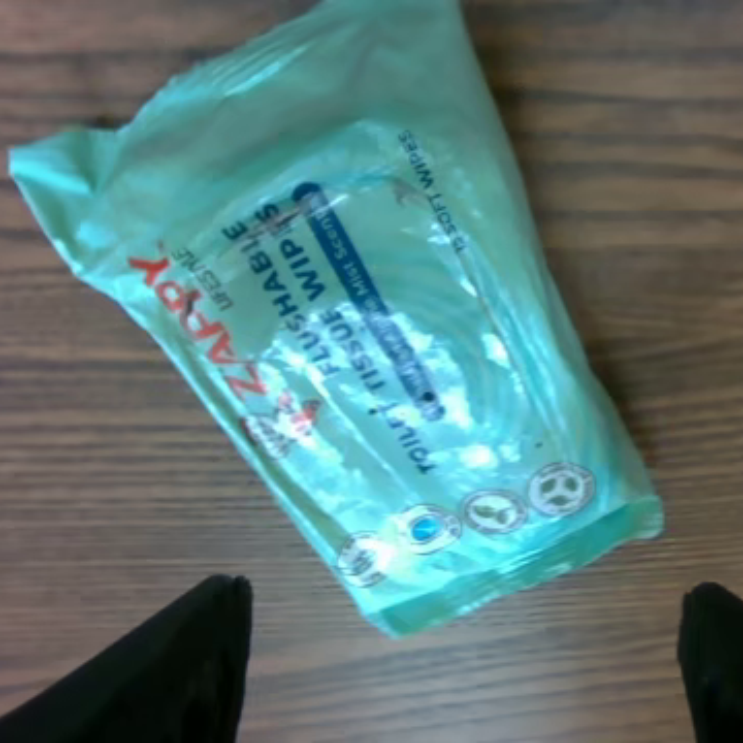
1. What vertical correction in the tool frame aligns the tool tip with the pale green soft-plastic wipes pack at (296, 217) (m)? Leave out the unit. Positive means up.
+0.05
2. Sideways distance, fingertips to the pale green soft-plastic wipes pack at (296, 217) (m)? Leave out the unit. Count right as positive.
-0.03
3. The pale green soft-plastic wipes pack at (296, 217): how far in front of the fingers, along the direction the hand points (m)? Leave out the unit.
0.04
